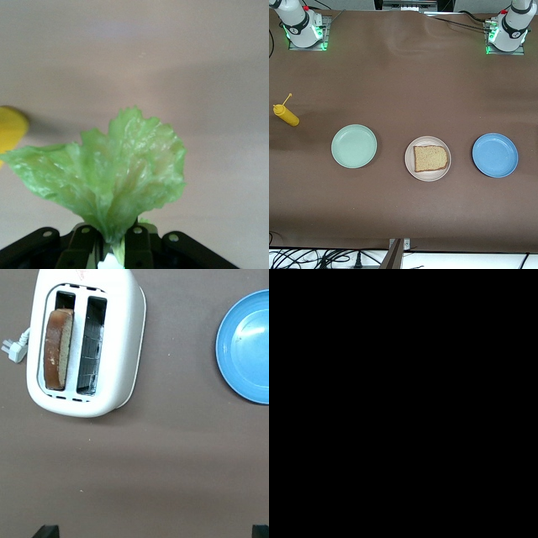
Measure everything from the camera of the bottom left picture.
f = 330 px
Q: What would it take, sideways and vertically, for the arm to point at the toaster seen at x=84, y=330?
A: Left 11.5 cm, up 14.3 cm
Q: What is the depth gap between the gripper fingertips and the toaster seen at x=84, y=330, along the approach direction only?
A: Roughly 28.5 cm
